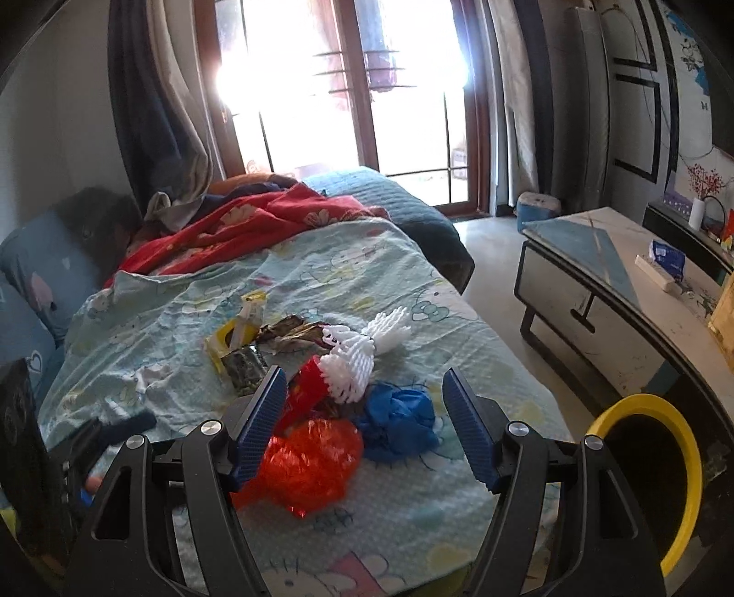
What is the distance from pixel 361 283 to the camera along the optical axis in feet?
1.298

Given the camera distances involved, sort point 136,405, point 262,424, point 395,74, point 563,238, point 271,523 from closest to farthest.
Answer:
1. point 262,424
2. point 271,523
3. point 136,405
4. point 563,238
5. point 395,74

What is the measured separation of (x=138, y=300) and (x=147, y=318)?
7.3cm

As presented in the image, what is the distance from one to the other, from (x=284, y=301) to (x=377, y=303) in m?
0.134

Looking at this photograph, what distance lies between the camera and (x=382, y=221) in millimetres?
534

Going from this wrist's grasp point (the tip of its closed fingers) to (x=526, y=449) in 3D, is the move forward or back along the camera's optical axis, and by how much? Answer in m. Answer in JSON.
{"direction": "back", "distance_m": 0.067}

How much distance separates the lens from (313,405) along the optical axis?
0.217 metres

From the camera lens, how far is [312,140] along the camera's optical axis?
1.476 meters

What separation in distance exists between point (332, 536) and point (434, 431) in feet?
0.399

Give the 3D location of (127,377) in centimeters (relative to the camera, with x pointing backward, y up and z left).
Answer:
(-29.5, -11.2, 35.1)

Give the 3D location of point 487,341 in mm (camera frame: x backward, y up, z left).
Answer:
(-282, -43, -132)

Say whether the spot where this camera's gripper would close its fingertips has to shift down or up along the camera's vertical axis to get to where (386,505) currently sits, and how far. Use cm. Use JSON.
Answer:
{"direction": "down", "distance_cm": 11.5}

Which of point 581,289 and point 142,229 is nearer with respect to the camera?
point 581,289

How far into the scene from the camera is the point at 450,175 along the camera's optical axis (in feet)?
5.980

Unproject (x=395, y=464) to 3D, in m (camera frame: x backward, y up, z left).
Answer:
(-0.197, -0.130, -0.024)

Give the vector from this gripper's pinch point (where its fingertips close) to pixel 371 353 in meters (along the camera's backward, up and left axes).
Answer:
(-0.099, -0.006, -0.005)

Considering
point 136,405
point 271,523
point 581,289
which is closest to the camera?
point 271,523

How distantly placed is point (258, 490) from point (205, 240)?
0.583m

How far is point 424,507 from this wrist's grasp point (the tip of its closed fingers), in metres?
0.127

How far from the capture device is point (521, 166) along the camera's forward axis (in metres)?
1.510

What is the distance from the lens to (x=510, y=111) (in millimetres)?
1311

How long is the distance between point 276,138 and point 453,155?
1.195 m

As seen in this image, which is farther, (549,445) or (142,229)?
(142,229)

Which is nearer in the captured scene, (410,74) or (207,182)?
(207,182)

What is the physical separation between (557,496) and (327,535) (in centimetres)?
18.4

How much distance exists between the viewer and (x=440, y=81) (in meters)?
1.390

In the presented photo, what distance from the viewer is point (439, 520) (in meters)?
0.153
